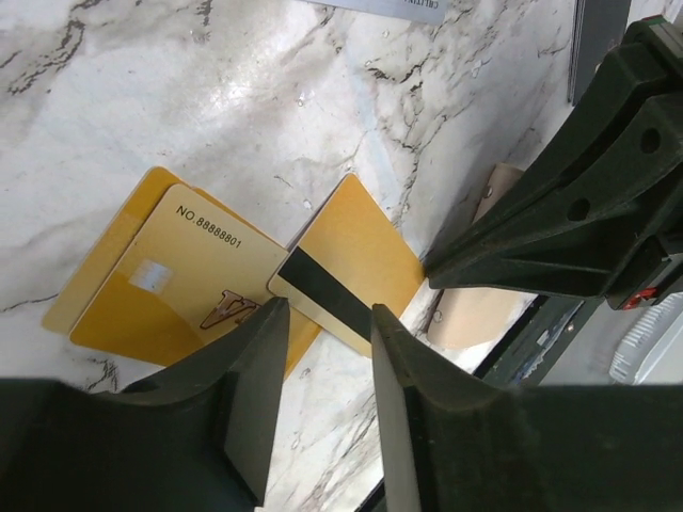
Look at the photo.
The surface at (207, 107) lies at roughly 0.12m from the camera.
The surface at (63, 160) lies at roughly 0.10m from the camera.
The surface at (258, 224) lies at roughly 0.14m from the camera.
